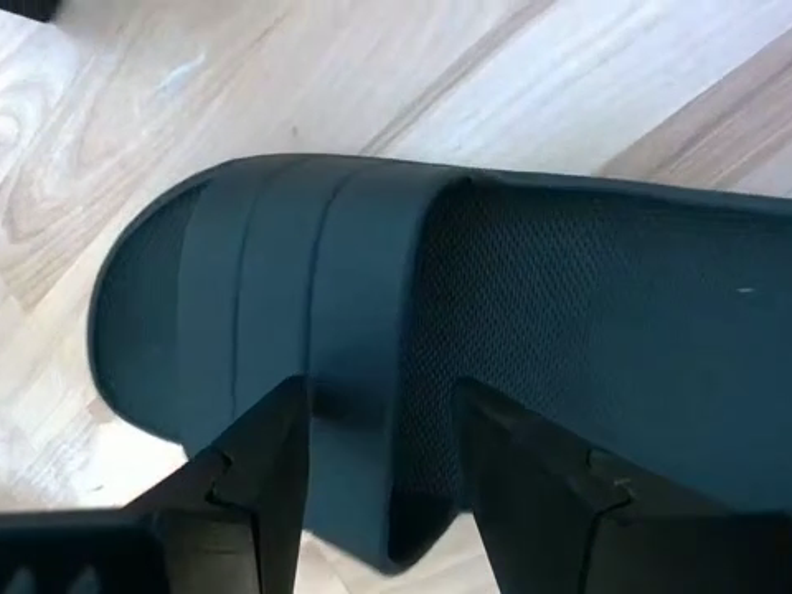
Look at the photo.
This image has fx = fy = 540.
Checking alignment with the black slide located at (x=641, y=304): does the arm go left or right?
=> right
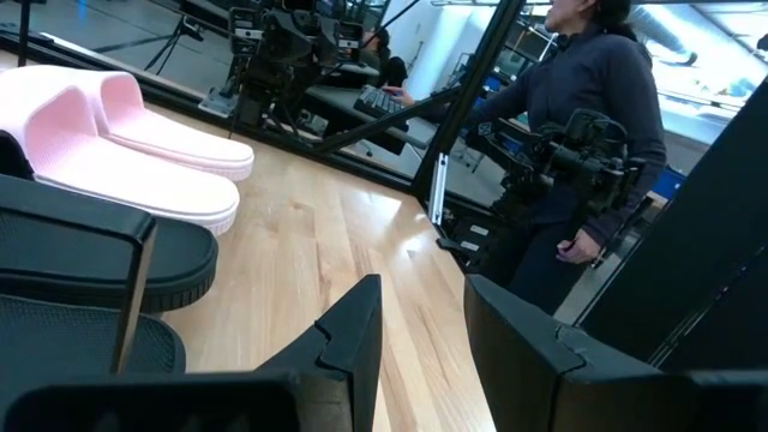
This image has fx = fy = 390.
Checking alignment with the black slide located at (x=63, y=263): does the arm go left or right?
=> left
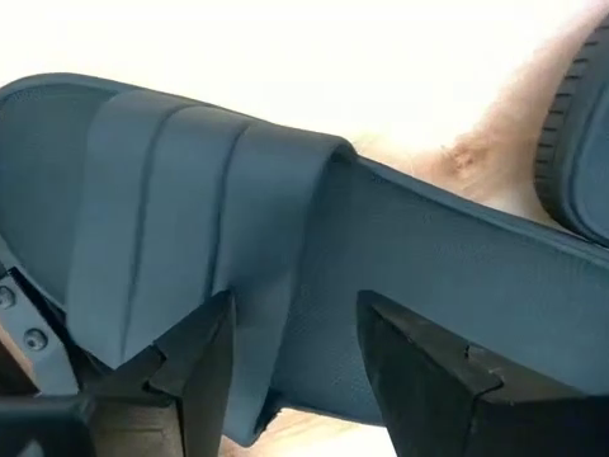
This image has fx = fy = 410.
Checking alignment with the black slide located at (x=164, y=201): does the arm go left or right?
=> left
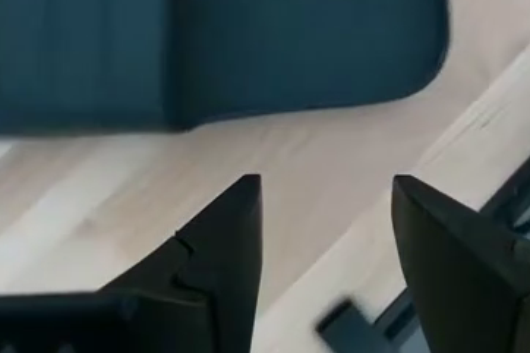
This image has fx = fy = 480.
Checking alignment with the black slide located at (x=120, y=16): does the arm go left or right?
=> left
